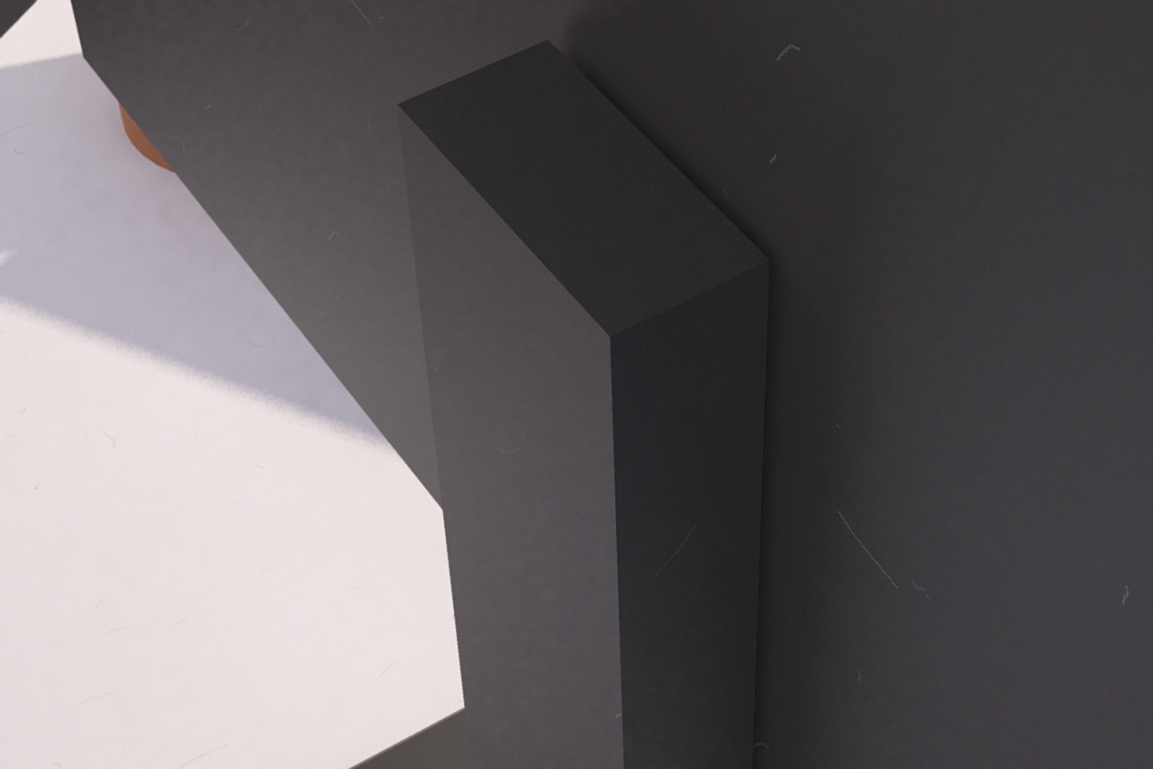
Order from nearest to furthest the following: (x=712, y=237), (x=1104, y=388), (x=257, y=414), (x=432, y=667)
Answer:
(x=1104, y=388) < (x=712, y=237) < (x=432, y=667) < (x=257, y=414)

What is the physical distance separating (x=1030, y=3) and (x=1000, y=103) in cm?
1.5

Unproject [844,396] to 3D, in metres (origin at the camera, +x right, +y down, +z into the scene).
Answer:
(0.035, 0.002, 0.329)

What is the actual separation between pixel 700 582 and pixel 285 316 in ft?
1.204

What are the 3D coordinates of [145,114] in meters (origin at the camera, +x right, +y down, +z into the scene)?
(-0.101, -0.063, 0.585)

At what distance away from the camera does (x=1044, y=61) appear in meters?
0.257

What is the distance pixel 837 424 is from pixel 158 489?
0.371m

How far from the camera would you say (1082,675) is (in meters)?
0.305

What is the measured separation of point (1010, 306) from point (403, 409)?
9.38 inches

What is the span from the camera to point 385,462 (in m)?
0.678

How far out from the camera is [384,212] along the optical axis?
0.463 meters

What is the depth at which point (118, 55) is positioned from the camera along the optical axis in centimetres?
58.3

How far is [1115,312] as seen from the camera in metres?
0.265

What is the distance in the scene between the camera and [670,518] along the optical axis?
353 mm

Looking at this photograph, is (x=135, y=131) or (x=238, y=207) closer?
(x=238, y=207)

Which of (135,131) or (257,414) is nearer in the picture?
(257,414)

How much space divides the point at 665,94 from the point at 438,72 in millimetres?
79

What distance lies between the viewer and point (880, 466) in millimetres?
329

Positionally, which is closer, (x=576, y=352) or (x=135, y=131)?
(x=576, y=352)

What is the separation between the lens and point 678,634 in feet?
1.228

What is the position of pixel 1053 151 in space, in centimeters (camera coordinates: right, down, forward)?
(5.0, -2.4, 26.2)

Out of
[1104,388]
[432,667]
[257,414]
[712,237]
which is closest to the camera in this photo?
[1104,388]
